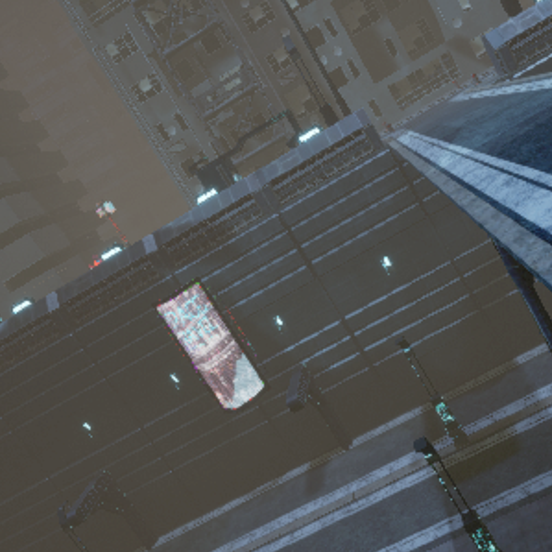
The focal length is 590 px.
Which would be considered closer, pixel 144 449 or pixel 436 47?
pixel 144 449

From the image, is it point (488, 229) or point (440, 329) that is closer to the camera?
point (488, 229)

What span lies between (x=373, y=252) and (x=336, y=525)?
39.5 ft

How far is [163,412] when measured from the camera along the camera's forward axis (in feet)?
104

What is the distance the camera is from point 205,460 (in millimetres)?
31630

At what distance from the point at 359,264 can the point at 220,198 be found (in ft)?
24.1

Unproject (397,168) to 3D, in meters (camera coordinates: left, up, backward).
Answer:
(-5.67, 4.92, -26.33)

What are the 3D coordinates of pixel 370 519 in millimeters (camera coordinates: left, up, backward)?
(-3912, -9727, -23756)

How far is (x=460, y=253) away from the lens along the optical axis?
27157mm

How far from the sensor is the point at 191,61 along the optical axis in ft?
136

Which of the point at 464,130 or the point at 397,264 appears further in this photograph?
the point at 397,264

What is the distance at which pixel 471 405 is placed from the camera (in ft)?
87.4

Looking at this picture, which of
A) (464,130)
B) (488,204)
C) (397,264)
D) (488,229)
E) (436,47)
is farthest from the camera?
(436,47)

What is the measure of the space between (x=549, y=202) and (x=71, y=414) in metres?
30.0

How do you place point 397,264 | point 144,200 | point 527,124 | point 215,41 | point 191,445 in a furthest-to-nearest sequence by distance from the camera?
point 144,200 → point 215,41 → point 191,445 → point 397,264 → point 527,124

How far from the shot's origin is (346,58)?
38658 mm

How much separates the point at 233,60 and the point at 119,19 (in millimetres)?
8446

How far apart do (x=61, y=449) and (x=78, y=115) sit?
49.9m

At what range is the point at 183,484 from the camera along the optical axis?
107 feet

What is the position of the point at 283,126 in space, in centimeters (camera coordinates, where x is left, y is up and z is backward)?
(-68, 973, -3802)

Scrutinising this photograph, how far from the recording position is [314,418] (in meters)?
30.4

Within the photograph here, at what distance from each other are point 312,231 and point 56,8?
60185 millimetres

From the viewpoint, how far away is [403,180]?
1039 inches
